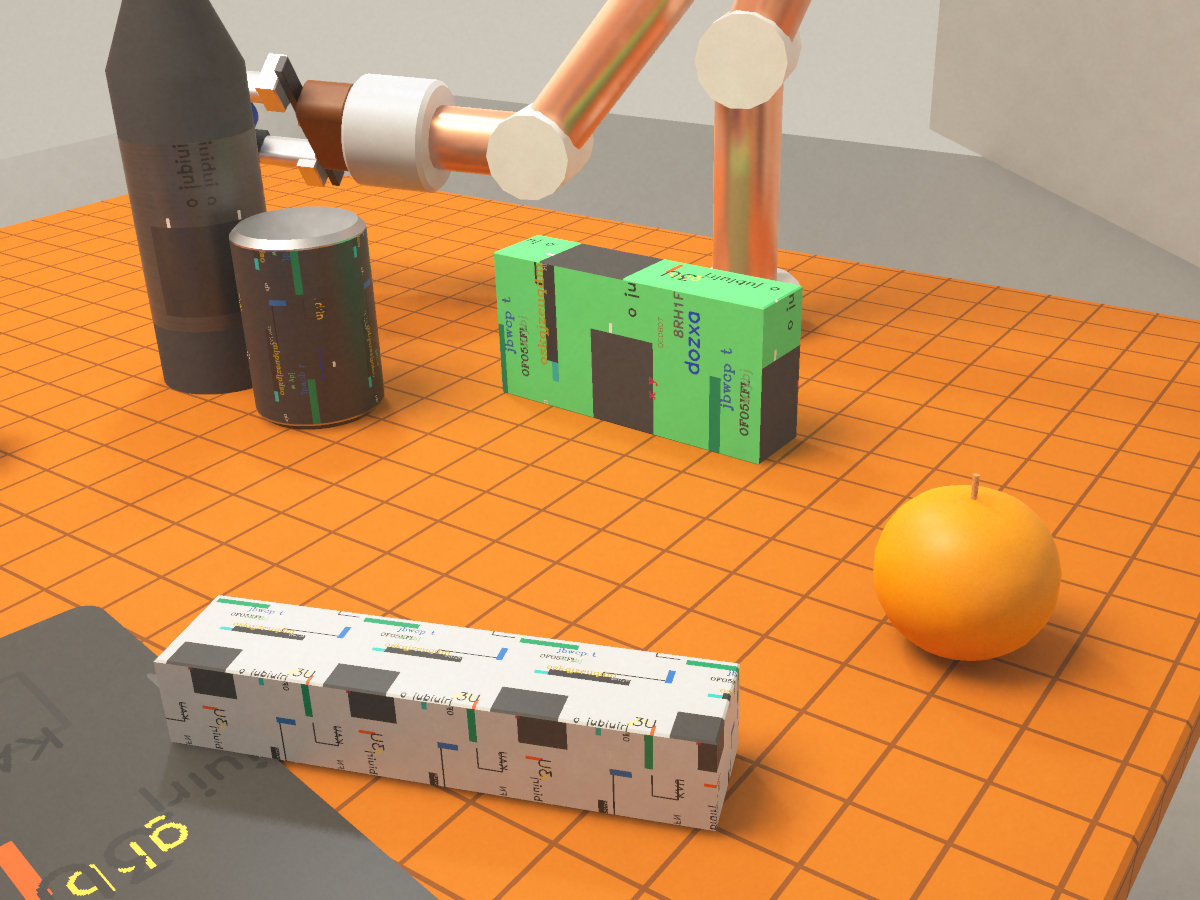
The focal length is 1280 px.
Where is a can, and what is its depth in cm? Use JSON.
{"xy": [308, 315], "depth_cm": 68.9}
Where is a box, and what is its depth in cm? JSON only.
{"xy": [651, 344], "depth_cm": 68.0}
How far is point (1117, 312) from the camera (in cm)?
85.5
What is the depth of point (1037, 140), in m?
4.28
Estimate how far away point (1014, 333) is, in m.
0.83
